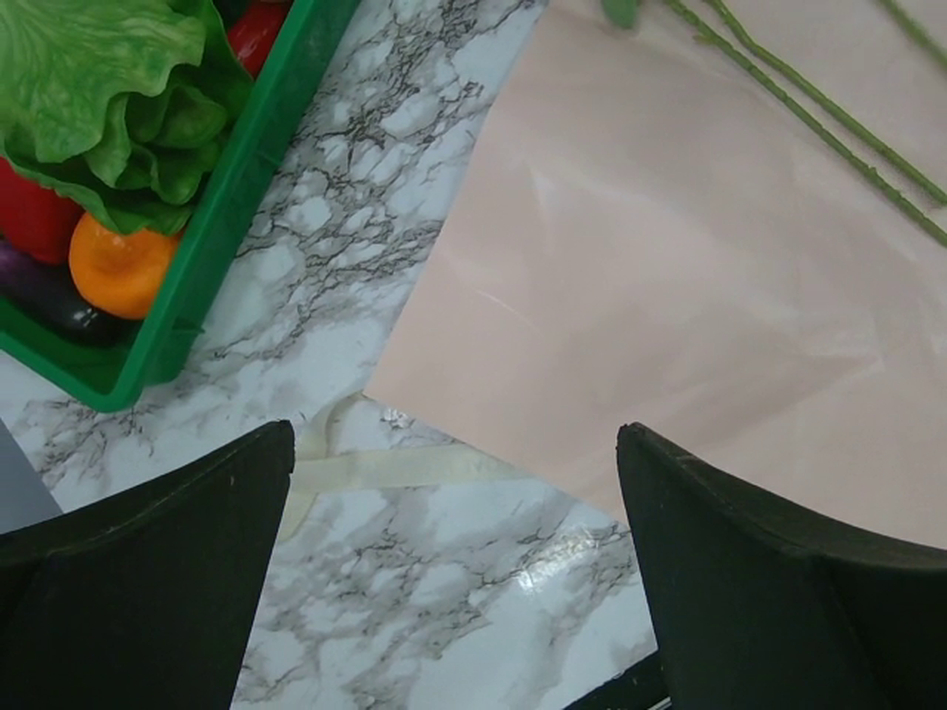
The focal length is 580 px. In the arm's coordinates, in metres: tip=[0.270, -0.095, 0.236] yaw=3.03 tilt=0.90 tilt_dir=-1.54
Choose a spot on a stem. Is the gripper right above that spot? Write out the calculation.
Stem: pixel (705, 30)
Going straight down, the gripper lands at: (530, 394)
Offset right in the picture ~ 0.106 m
Offset up in the picture ~ 0.216 m
Picture right, in the arm's axes = (cos(yaw), sin(yaw)) = (cos(3.03), sin(3.03)) = (-0.994, 0.111)
Picture up, in the arm's axes = (-sin(yaw), cos(yaw)) = (-0.111, -0.994)
Move = offset right * picture right + offset up * picture up = 0.106 * (-0.994, 0.111) + 0.216 * (-0.111, -0.994) = (-0.129, -0.203) m
Target = tip + move = (0.270, -0.095) + (-0.129, -0.203) = (0.141, -0.298) m
Length of the move = sqrt((-0.129)**2 + (-0.203)**2) = 0.241 m
Lined up (within 0.02 m)? 0.241 >= 0.02, so no
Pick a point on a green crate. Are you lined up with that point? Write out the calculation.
Green crate: pixel (107, 377)
Going straight down, the gripper lands at: (530, 394)
Offset right in the picture ~ -0.271 m
Offset up in the picture ~ 0.011 m
Picture right, in the arm's axes = (cos(yaw), sin(yaw)) = (cos(3.03), sin(3.03)) = (-0.994, 0.111)
Picture up, in the arm's axes = (-sin(yaw), cos(yaw)) = (-0.111, -0.994)
Move = offset right * picture right + offset up * picture up = -0.271 * (-0.994, 0.111) + 0.011 * (-0.111, -0.994) = (0.268, -0.041) m
Target = tip + move = (0.270, -0.095) + (0.268, -0.041) = (0.538, -0.136) m
Length of the move = sqrt(0.268**2 + (-0.041)**2) = 0.271 m
Lined up (within 0.02 m)? 0.271 >= 0.02, so no
